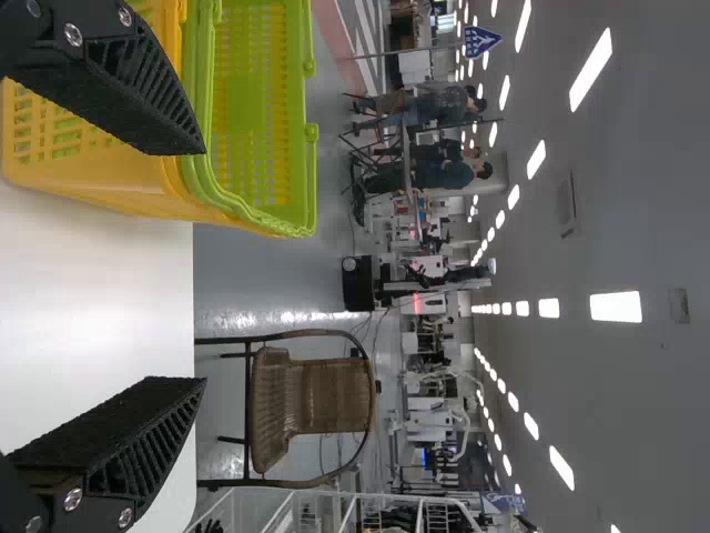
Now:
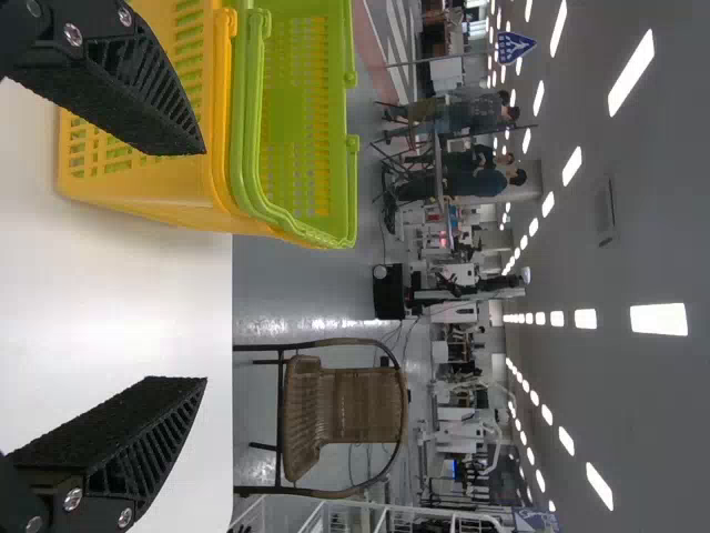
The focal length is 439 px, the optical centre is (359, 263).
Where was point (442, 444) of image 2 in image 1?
[412, 433]
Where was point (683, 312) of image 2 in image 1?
[638, 300]
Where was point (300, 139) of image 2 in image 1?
[258, 128]
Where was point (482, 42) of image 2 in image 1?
[449, 36]
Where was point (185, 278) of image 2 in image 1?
[143, 267]
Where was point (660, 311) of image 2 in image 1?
[617, 300]
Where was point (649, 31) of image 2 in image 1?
[607, 29]
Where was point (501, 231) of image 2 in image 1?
[469, 223]
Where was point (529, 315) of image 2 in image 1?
[496, 306]
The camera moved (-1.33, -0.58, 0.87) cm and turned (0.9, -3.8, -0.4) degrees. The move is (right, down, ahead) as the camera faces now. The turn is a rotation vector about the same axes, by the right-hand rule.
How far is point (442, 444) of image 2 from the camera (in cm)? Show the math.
Match in image 1: (412, 433)
Lens distortion: small
Without the rotation = (412, 433) rotated by (-0.9, 3.8, 0.4) degrees = (441, 443)
Shift in x = 441 - 442 = -1 px, too small to triangulate
Estimated depth: about 745.3 cm
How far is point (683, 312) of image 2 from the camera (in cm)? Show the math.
Match in image 1: (638, 300)
Lens distortion: small
Without the rotation = (638, 300) rotated by (-0.9, 3.8, 0.4) degrees = (681, 311)
Shift in x = 681 - 683 = -2 px, too small to triangulate
Estimated depth: about 350.7 cm
